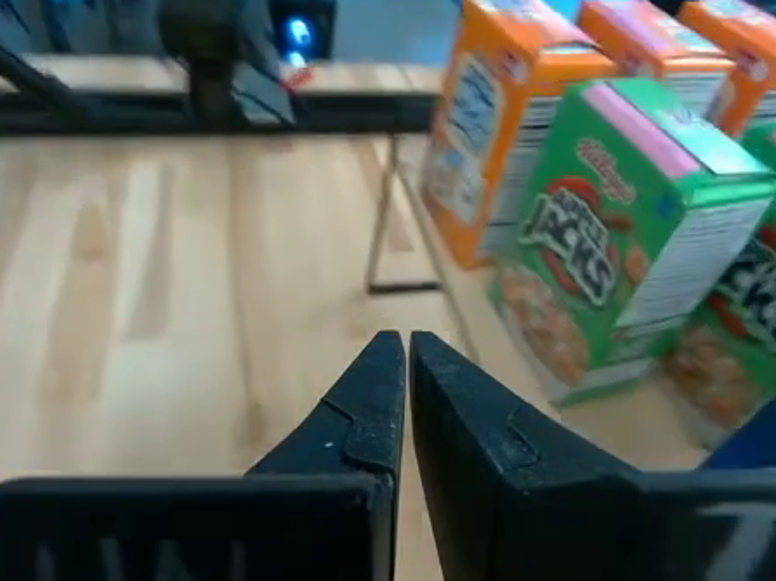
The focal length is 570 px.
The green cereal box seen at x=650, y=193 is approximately 8 cm in width.
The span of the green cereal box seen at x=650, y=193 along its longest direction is 12 cm.
